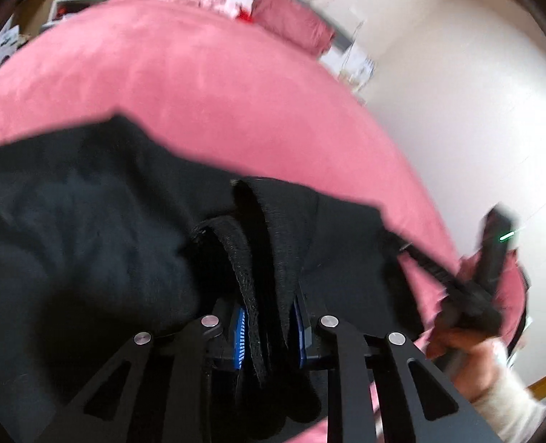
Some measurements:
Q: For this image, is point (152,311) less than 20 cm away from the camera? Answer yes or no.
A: Yes
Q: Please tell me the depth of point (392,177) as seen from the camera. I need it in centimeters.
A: It's about 57.7 cm away.
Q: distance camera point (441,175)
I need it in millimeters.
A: Roughly 1397 mm from the viewpoint.
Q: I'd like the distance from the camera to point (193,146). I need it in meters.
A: 0.193 m or so.
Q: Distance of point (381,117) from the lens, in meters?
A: It's 1.858 m away.
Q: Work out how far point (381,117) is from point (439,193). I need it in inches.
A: Just about 37.7 in.
